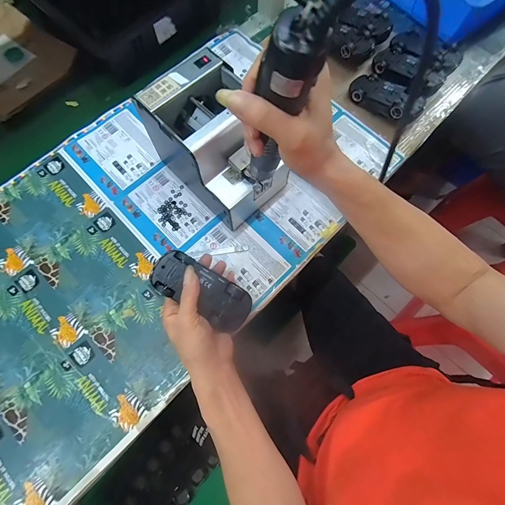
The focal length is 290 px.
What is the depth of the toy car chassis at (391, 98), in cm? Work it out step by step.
Edge pixels: (349, 86), (422, 113)
Physical span ≈ 14.1 cm
Apparent span = √((422 − 349)² + (113 − 86)²) = 78 px
Distance from the camera = focal length × physical span / apparent span = 290 × 14.1 / 78 = 52.4 cm
